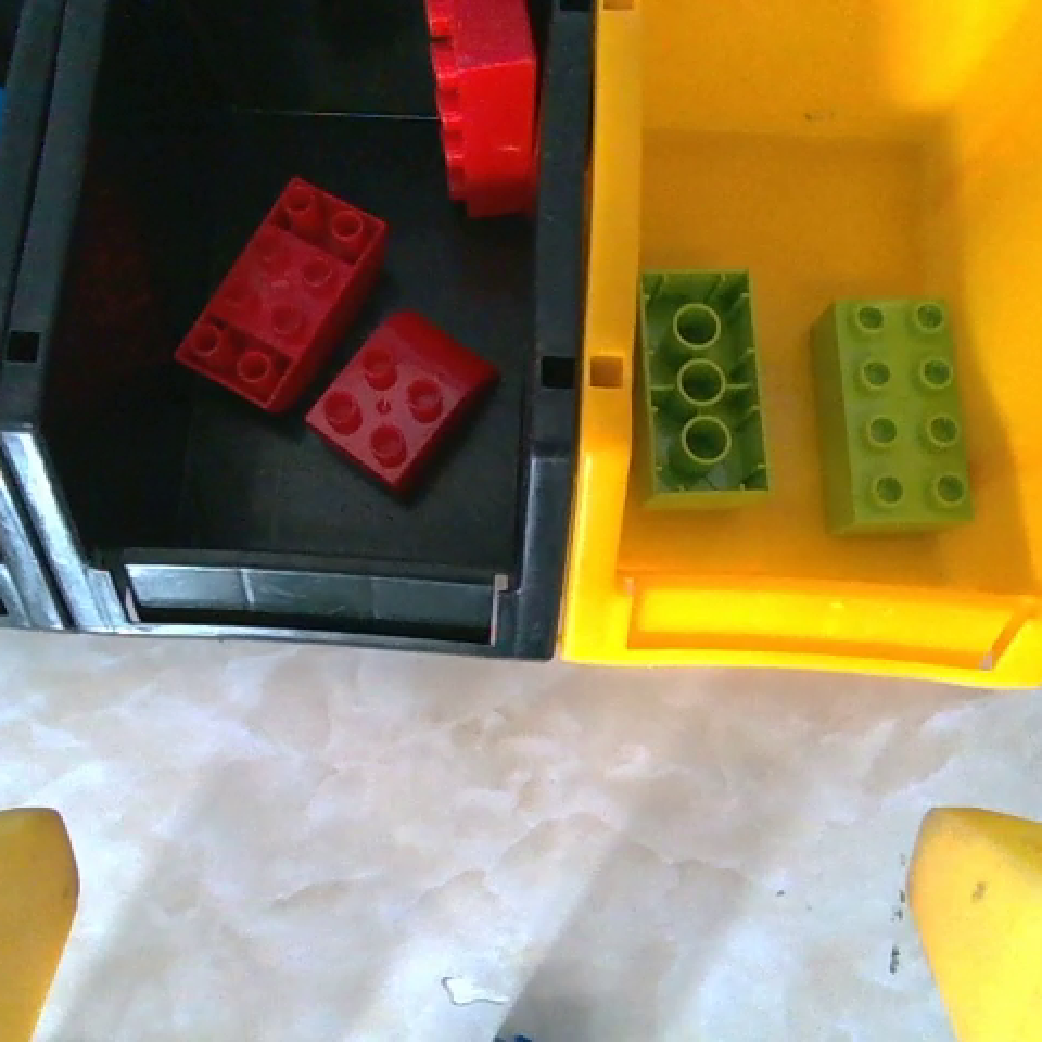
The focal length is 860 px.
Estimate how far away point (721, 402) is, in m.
0.234
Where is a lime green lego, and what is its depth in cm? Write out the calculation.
Position in the image: (895, 476)
Edge pixels: (881, 301), (901, 533)
Size in pixels = sqrt((901 - 881)^2 + (533 - 301)^2) = 233 px
Actual size: about 6.3 cm
Depth = focal length * actual size / size in pixels = 860 * 6.3 / 233 = 23.3 cm
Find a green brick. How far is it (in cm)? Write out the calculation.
Position in the image: (697, 359)
Edge pixels: (691, 271), (707, 507)
Size in pixels = sqrt((707 - 691)^2 + (507 - 271)^2) = 237 px
Actual size: about 6.6 cm
Depth = focal length * actual size / size in pixels = 860 * 6.6 / 237 = 23.9 cm
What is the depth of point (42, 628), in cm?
21.4
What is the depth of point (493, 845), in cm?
23.3
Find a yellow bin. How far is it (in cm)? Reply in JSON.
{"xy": [828, 146], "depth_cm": 26.5}
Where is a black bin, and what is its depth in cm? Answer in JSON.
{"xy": [192, 511], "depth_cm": 24.7}
